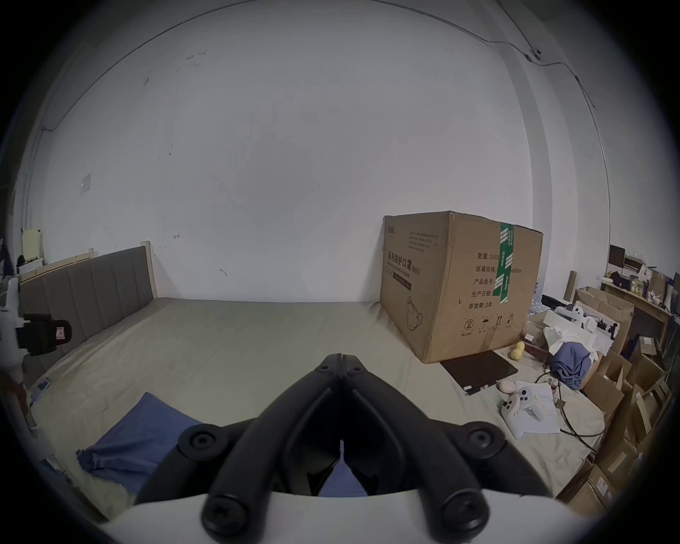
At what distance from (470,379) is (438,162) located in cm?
115.7

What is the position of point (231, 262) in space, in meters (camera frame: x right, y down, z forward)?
(-0.616, -0.056, 1.048)

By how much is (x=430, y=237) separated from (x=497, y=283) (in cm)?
29.0

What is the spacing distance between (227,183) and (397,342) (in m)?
1.16

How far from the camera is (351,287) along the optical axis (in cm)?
115.6

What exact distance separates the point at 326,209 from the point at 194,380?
960 millimetres

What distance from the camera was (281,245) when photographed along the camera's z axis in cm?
105.9

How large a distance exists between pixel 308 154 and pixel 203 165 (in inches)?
24.84

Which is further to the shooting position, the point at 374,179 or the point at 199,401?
the point at 374,179

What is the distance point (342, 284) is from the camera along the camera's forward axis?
1.15m

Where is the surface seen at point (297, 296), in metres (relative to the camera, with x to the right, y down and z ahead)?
(-0.242, 0.138, 1.133)

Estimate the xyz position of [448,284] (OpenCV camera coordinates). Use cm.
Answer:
(32.0, 3.7, 53.6)

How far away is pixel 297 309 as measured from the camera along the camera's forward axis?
1.02 metres

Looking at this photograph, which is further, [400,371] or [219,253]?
[219,253]

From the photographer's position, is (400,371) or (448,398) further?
(400,371)

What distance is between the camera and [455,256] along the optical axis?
1.695 feet

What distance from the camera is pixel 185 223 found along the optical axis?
3.142ft

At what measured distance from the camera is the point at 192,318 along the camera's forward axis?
80.3 cm

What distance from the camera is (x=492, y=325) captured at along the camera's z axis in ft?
1.94

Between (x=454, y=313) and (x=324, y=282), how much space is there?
729 mm

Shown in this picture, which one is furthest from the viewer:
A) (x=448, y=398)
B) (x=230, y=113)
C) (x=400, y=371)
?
(x=230, y=113)

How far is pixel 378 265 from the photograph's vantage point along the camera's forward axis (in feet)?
3.75

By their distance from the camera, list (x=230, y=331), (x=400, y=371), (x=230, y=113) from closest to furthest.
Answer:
(x=400, y=371) < (x=230, y=331) < (x=230, y=113)
